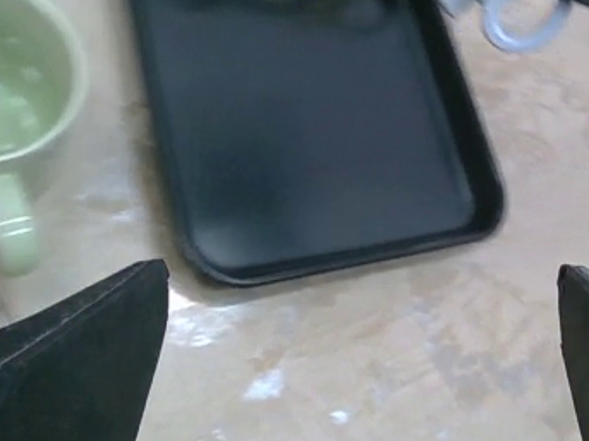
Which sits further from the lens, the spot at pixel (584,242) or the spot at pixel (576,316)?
spot at pixel (584,242)
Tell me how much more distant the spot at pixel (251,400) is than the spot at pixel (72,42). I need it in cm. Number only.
7
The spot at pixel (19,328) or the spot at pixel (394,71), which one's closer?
spot at pixel (19,328)
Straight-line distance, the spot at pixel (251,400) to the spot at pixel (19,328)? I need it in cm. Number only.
28
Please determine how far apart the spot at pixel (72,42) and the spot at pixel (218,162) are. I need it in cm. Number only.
13
